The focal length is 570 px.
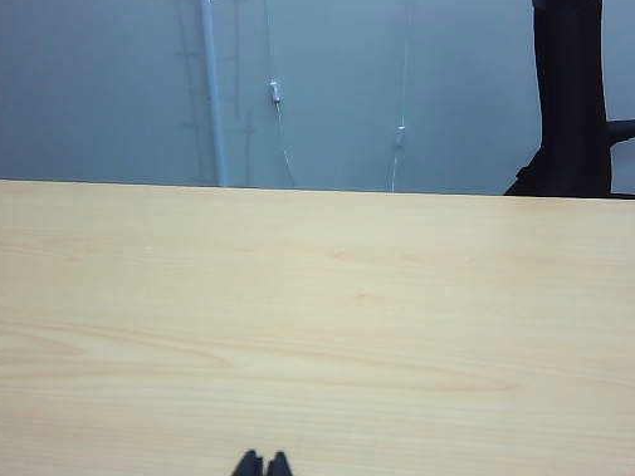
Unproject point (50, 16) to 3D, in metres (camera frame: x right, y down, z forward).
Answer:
(-0.860, -0.713, 1.882)

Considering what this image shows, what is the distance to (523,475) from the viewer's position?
30.4 centimetres

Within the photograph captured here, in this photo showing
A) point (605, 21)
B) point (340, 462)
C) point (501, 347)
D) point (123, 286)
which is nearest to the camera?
point (340, 462)

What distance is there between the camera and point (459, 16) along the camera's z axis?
169.8cm

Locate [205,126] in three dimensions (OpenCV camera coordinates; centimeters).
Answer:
(-38.0, -38.0, 195.9)

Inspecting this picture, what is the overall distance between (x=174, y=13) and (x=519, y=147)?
1161 millimetres

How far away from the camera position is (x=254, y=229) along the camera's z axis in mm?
627

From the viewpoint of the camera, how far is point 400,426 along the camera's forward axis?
340 mm

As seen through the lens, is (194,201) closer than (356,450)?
No

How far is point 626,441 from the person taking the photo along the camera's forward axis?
0.326m

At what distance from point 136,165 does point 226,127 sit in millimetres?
373

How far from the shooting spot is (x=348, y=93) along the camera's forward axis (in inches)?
72.40

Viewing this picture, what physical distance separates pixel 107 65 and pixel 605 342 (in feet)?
6.143

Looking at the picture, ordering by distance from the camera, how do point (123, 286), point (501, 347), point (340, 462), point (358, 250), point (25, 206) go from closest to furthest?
point (340, 462) → point (501, 347) → point (123, 286) → point (358, 250) → point (25, 206)

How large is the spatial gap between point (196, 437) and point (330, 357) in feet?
0.367

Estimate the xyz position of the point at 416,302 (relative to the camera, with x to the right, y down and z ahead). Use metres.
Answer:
(0.083, 0.054, 0.476)

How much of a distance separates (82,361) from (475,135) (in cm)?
160.5

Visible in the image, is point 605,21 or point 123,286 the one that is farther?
point 605,21

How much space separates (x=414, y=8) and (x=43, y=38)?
1.203m

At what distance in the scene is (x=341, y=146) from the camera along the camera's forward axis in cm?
191.1

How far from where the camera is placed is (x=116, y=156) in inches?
80.75

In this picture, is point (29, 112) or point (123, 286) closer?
point (123, 286)

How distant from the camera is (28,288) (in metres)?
0.510
